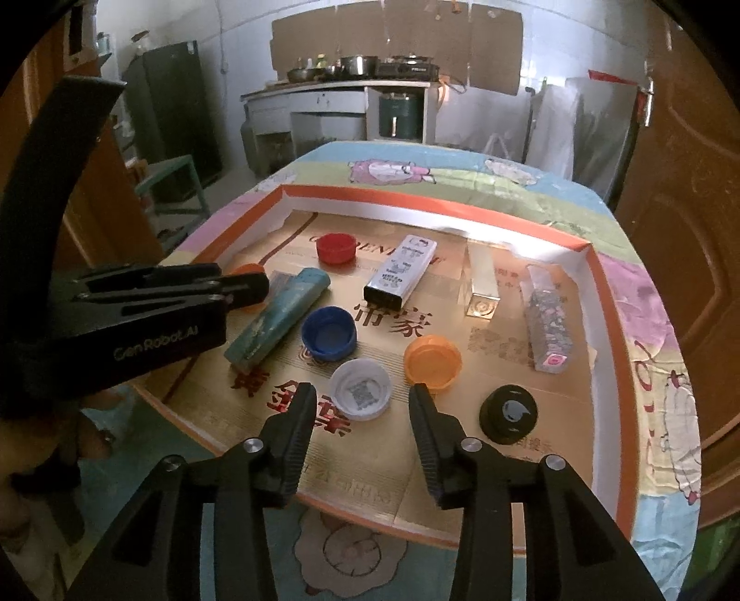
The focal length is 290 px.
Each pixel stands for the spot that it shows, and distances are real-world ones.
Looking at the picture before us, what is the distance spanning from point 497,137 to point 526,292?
3.753 ft

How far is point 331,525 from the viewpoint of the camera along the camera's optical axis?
10.1 cm

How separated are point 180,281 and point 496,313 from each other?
0.201 metres

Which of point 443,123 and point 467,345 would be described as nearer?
point 467,345

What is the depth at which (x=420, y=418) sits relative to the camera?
0.317 ft

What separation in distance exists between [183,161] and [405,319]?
1521 mm

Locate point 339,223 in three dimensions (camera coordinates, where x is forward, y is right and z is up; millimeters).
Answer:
(256, -24, 86)

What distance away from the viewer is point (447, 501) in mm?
64

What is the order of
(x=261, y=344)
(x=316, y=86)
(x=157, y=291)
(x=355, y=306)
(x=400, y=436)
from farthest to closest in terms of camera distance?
(x=316, y=86), (x=355, y=306), (x=261, y=344), (x=400, y=436), (x=157, y=291)

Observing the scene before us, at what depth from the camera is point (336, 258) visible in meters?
0.204

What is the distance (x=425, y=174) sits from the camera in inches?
13.48

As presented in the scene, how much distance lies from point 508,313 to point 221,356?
0.187 meters

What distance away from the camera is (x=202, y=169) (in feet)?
6.769

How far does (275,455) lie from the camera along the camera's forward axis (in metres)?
0.072

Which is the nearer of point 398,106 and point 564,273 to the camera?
point 564,273

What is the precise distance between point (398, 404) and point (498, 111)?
1982 mm

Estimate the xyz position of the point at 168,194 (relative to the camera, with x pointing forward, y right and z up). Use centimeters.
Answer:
(183.6, -166.5, 103.6)

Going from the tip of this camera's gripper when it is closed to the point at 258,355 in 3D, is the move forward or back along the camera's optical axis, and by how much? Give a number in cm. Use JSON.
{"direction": "forward", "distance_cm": 2.4}

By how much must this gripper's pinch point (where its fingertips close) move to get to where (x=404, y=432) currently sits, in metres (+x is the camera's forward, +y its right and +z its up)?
(0.001, 0.018, -0.020)

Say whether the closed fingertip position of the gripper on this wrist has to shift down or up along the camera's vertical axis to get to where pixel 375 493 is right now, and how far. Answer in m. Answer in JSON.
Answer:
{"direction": "down", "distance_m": 0.043}

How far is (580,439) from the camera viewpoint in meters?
0.114

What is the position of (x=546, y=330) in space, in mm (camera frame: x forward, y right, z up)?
(139, 103, -8)

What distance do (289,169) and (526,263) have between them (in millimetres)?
354

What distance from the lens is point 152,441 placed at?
12.4 cm

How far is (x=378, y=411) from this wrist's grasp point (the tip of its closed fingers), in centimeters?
1.1

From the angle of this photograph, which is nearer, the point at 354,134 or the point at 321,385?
the point at 321,385

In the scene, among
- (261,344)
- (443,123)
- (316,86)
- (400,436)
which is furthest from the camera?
(443,123)
